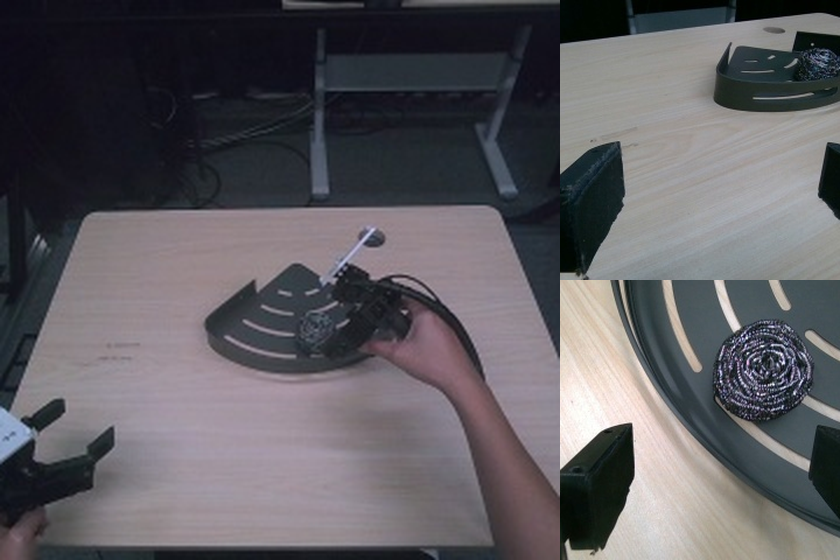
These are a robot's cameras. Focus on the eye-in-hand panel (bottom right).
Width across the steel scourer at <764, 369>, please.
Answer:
roughly 5.7 centimeters
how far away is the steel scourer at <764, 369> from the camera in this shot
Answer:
roughly 14.3 centimeters
